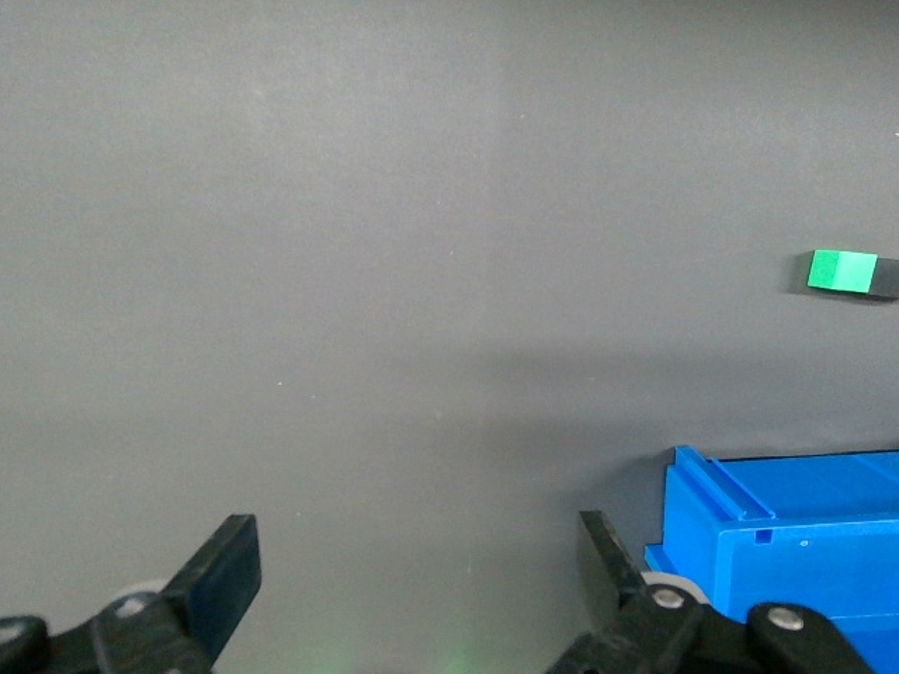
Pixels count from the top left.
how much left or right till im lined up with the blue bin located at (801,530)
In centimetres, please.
right by 28.0 centimetres
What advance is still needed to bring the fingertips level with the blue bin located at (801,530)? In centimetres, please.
approx. 24.8 centimetres
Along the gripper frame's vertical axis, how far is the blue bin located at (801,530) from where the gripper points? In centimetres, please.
down by 10.5 centimetres
